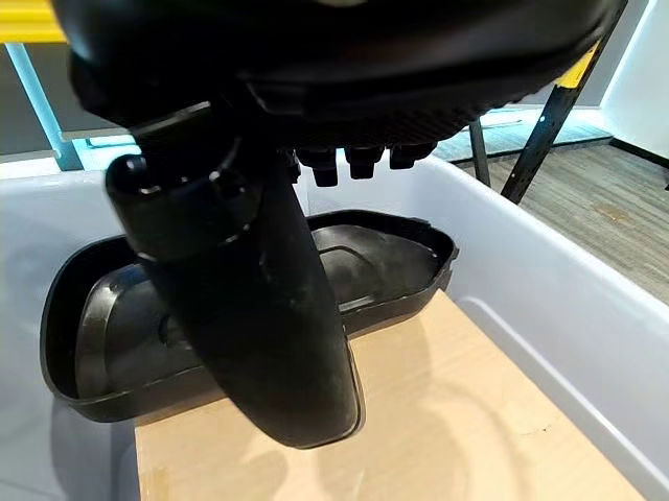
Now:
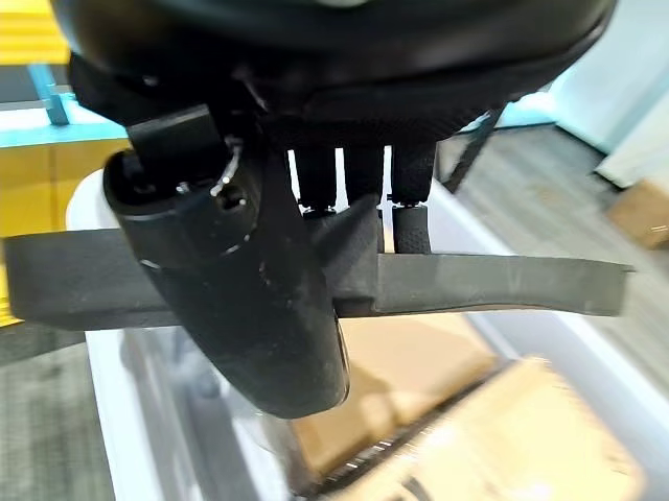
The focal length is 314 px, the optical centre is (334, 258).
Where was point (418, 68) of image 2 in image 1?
on the gripper
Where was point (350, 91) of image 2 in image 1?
on the gripper
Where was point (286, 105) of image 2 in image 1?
on the gripper
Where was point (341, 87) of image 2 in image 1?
on the gripper
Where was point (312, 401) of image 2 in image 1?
on the gripper
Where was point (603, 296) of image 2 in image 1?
out of view
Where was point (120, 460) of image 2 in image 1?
out of view
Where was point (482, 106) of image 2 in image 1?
on the gripper
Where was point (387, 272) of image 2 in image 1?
moved
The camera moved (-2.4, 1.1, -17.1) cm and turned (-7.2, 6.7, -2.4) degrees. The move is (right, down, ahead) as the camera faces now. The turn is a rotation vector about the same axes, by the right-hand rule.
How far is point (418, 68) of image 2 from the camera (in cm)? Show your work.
Same point in image 1: it moves with the camera, so can't triangulate
Depth by eye: about 5.1 cm
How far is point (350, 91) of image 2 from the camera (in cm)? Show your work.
Same point in image 1: it moves with the camera, so can't triangulate
Depth by eye: about 5.3 cm
